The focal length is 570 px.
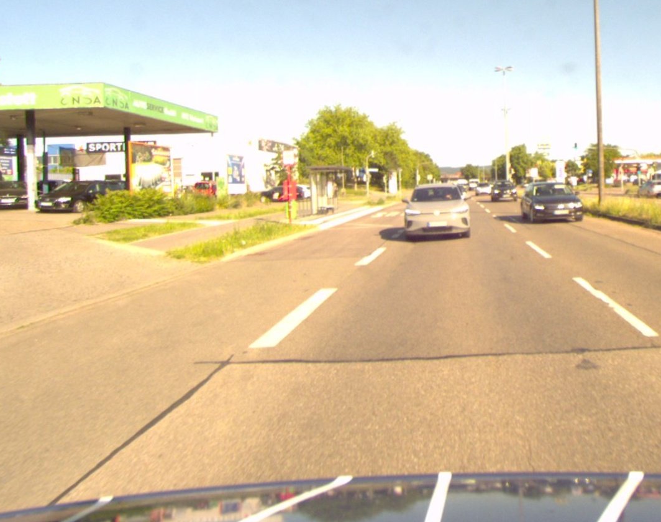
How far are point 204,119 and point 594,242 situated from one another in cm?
2794

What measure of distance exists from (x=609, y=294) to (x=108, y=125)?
113 feet

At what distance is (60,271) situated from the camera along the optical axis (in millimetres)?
13384

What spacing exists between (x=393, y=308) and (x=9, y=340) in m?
4.68

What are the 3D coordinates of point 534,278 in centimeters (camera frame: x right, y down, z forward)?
(343, 30, 903)

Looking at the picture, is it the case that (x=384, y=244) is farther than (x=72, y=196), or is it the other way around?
(x=72, y=196)

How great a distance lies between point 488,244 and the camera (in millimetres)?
14500

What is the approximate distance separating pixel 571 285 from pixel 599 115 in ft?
51.6

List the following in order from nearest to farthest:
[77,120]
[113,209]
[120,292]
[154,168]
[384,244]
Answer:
[120,292] < [384,244] < [113,209] < [154,168] < [77,120]

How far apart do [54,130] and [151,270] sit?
2892 centimetres

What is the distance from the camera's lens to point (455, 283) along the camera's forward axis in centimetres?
926

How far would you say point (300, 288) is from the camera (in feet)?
33.2

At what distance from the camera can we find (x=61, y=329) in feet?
27.9

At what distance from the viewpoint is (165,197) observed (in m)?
29.4

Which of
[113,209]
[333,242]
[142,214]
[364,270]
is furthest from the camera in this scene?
[142,214]

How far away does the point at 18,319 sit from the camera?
9.06m

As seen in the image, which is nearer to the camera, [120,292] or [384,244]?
[120,292]

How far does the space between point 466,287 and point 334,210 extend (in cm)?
2420

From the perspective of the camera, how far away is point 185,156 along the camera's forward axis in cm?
5971

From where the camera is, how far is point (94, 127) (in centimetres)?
3683

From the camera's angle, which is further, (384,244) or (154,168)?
(154,168)

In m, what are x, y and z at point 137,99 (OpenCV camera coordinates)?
(-8.92, -7.88, 28.98)

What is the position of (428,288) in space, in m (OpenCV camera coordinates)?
(1.67, 0.45, 9.19)
